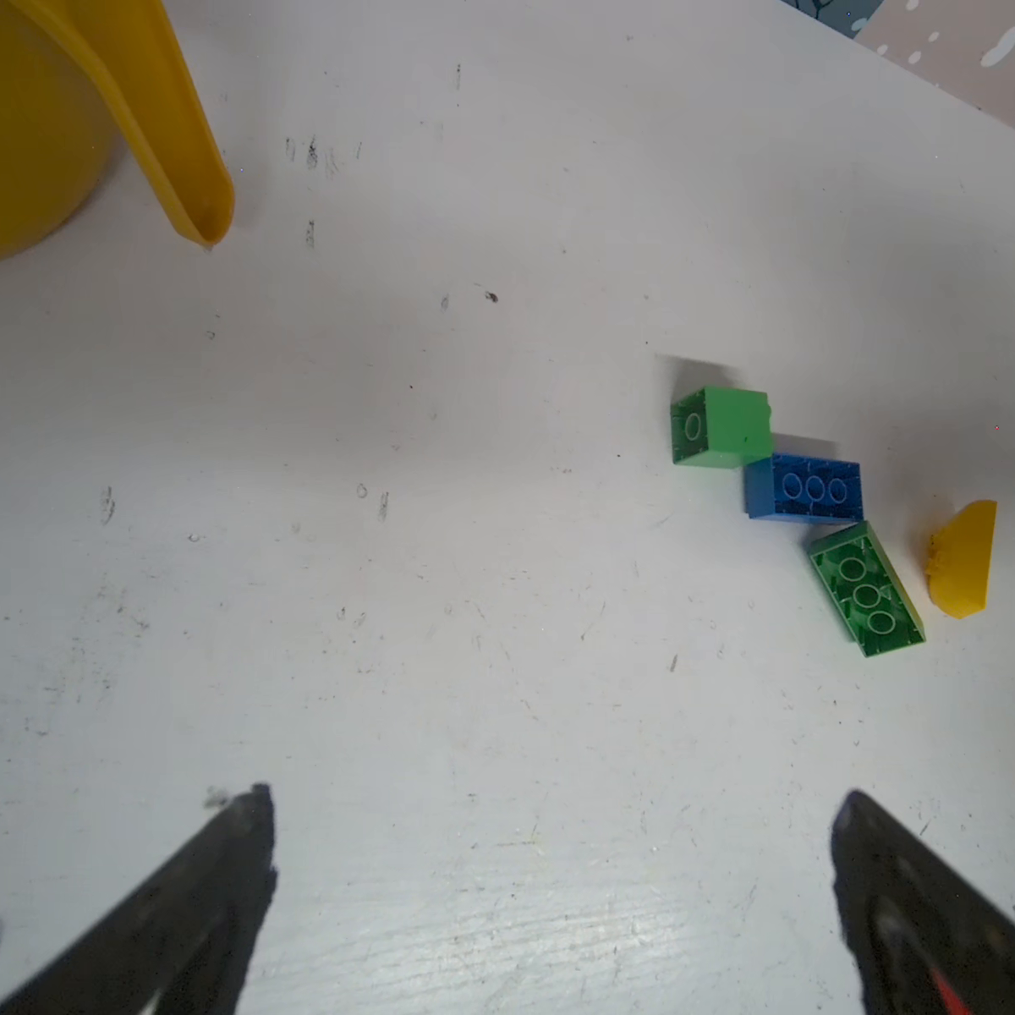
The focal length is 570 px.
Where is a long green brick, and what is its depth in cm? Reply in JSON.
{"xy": [848, 555], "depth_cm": 31.2}
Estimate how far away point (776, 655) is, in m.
0.310
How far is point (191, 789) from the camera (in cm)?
20.7
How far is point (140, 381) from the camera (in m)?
0.220
